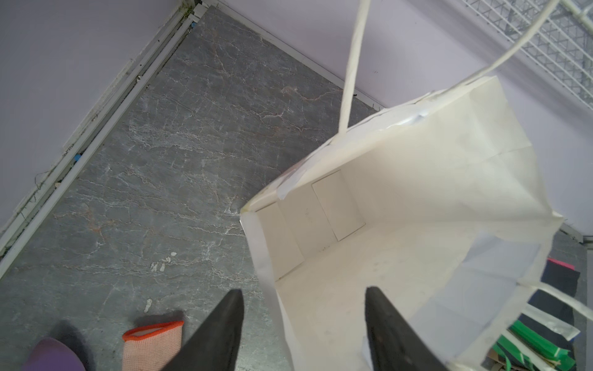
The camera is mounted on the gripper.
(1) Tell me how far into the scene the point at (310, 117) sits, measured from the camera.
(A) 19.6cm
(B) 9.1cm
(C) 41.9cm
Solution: C
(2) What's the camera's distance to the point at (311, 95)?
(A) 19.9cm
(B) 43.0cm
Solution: B
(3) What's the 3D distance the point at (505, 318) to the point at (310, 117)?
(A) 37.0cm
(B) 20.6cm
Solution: A
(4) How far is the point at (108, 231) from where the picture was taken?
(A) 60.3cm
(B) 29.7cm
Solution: B
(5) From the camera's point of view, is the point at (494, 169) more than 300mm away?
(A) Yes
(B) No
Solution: B
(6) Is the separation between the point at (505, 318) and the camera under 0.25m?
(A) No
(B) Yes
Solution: B
